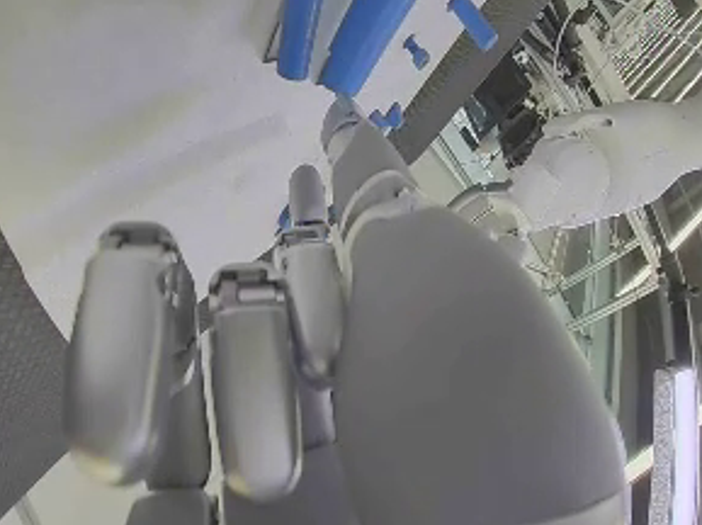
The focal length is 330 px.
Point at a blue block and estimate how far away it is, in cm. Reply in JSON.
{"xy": [377, 10], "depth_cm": 13.7}
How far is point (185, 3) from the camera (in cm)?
9.0
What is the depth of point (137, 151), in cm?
11.8
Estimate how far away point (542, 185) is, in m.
0.336
